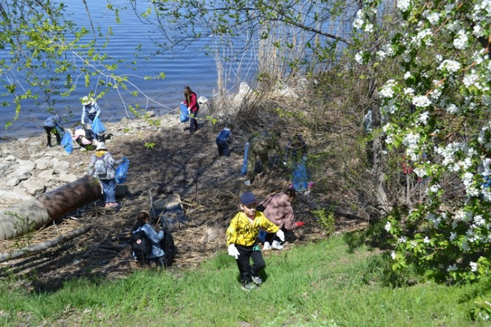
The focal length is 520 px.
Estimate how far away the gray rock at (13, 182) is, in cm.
1209.4
